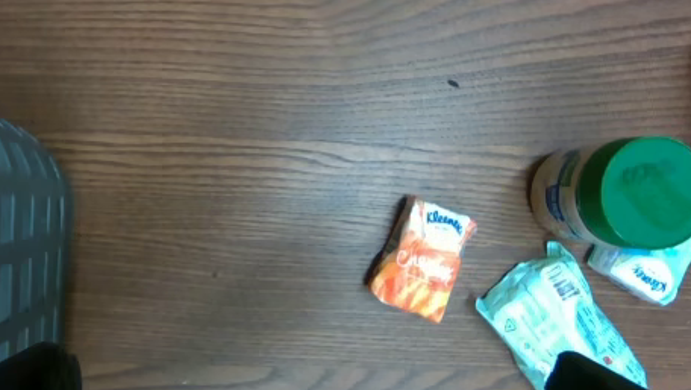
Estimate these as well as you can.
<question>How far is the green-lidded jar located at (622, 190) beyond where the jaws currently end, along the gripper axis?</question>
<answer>Approx. 181 mm.</answer>
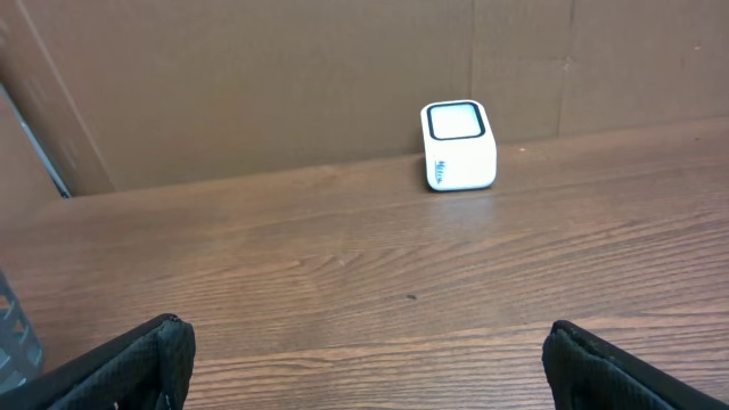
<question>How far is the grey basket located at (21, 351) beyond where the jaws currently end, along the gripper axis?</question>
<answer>Approx. 101 mm.</answer>
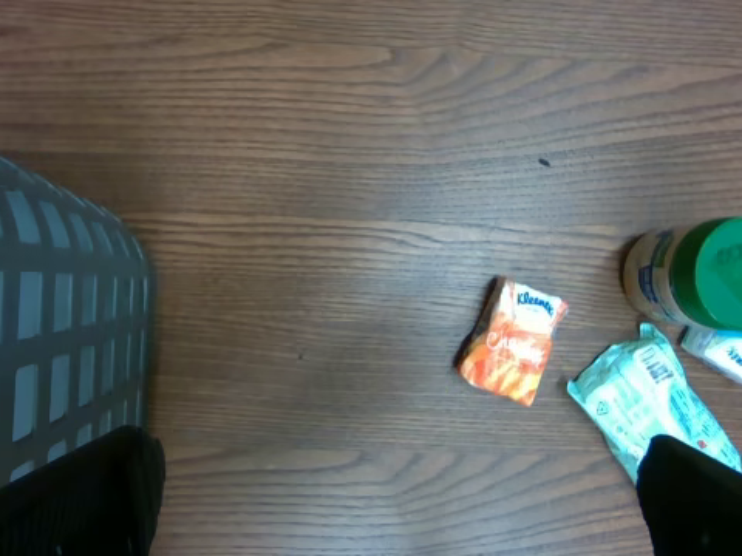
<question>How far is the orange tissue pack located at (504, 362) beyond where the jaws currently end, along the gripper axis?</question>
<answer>Approx. 201 mm.</answer>
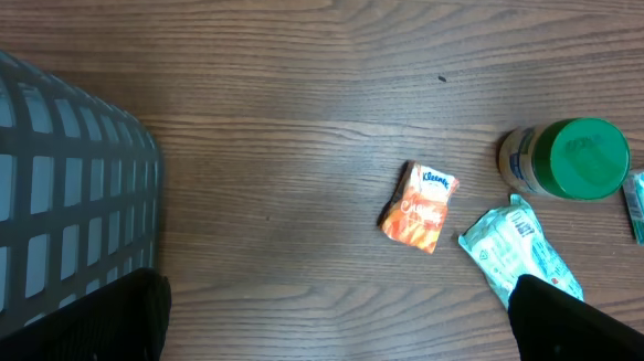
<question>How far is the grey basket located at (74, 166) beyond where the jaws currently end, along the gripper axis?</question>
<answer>Approx. 101 mm.</answer>
